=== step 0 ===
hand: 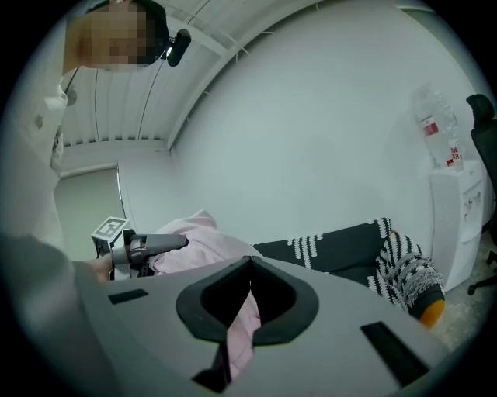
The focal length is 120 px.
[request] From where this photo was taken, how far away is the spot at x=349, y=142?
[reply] 62 cm
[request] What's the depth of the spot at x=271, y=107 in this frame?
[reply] 90 cm
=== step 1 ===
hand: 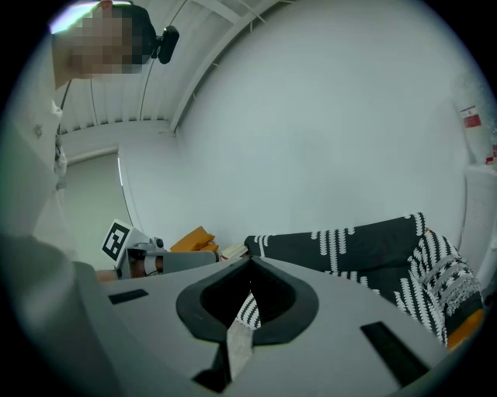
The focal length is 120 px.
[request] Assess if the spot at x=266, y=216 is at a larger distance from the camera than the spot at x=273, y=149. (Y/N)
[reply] Y
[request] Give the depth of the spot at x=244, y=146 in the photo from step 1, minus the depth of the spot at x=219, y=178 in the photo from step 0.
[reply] -36 cm
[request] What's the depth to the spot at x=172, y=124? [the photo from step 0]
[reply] 163 cm
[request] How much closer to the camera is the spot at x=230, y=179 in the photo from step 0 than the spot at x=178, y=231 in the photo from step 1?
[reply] 24 cm
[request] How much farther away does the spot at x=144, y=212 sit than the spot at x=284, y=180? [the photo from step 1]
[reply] 42 cm
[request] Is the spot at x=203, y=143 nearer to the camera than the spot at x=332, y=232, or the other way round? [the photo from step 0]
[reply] the spot at x=332, y=232
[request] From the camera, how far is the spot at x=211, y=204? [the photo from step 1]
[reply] 158 cm
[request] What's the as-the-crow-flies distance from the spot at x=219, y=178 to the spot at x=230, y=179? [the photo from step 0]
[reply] 19 cm
